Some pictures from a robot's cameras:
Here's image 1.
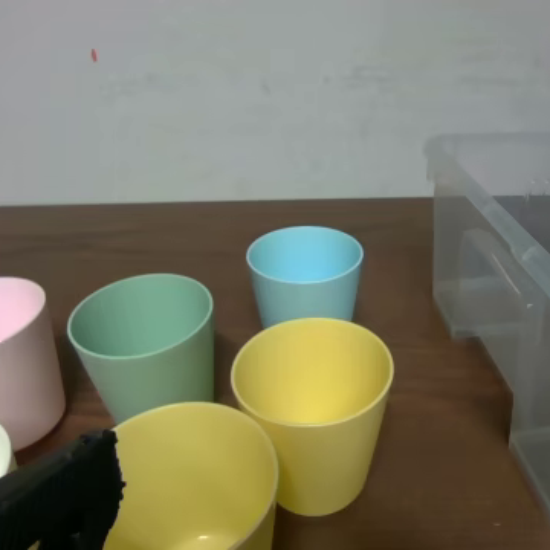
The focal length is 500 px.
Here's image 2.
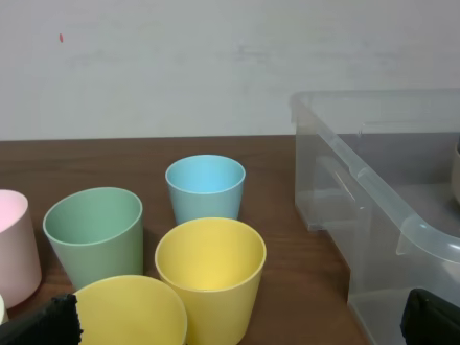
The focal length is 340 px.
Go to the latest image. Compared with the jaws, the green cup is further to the left in the image.
